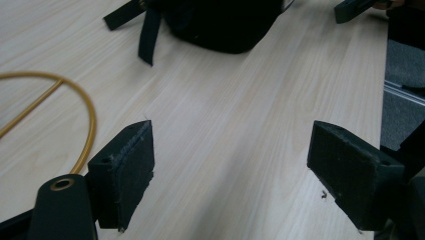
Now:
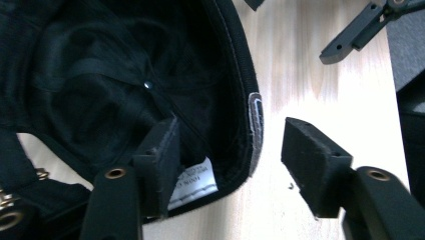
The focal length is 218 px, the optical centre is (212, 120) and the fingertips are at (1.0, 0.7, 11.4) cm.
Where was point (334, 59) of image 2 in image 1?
[343, 15]
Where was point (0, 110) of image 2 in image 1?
out of view
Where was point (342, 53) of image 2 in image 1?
[348, 13]
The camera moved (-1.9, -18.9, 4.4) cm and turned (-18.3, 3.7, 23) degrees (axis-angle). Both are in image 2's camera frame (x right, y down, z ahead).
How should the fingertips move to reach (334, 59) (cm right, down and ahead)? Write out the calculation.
Match in image 1: (343, 15)
Lens distortion: small
With the camera's turn undone = (343, 15) rotated by (18.3, -3.7, -23) degrees = (280, -140)
Shift in y = -140 − 59 = -199 px
Pixels from centre = -140 − 120 = -260 px
Depth = (focal length × move down − pixels from centre × move ahead) / shift = (218 × (-18.9) − (-260) × 4.4) / (-199) = (-4120.2 − (-1144)) / (-199) = -2976.2 / (-199) = 15.0 cm
Right of the camera = (x − centre x) × depth / focal length = (334 − 212) × 15.0 / 218 = 8.4 cm
Down from the camera = (y − centre y) × depth / focal length = (59 − 120) × 15.0 / 218 = -4.2 cm
Offset = (right, down, depth) − fingertips = (8.4, -4.2, 15.0) − (1.0, 0.7, 11.4) = (7.4, -4.9, 3.6) cm
Would closing now pinch that exact spot? no
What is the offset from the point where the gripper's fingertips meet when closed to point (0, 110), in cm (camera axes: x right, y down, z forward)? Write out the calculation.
Match in image 1: out of view, so can't triangulate
Depth by eye ≈ 16.6 cm
Right of the camera ≈ -16.3 cm
Down from the camera ≈ -0.7 cm
Offset = (right, down, depth) − fingertips = (-16.3, -0.7, 16.6) − (1.0, 0.7, 11.4) = (-17.3, -1.4, 5.2) cm
Would closing now pinch that exact spot? no
